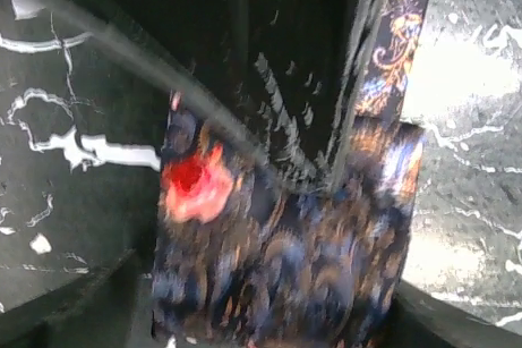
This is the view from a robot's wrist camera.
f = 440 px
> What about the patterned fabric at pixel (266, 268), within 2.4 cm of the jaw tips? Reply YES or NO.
NO
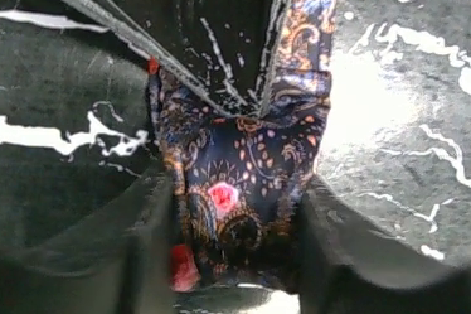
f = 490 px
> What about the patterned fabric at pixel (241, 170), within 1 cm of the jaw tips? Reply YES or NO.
NO
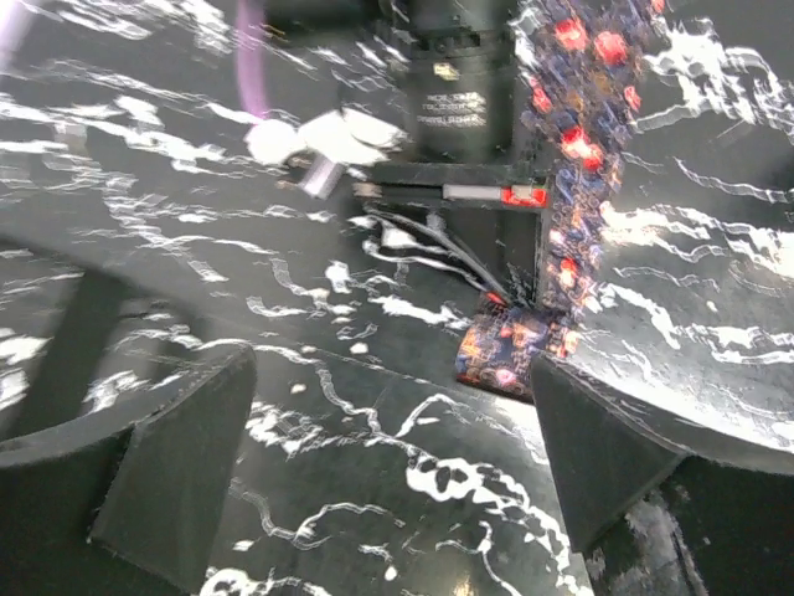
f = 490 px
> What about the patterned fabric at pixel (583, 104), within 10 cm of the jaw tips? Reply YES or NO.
NO
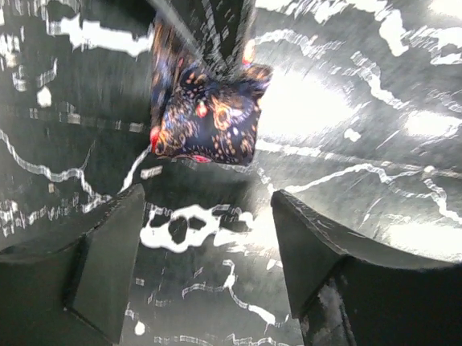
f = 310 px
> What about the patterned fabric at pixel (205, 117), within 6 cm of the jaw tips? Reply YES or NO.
YES
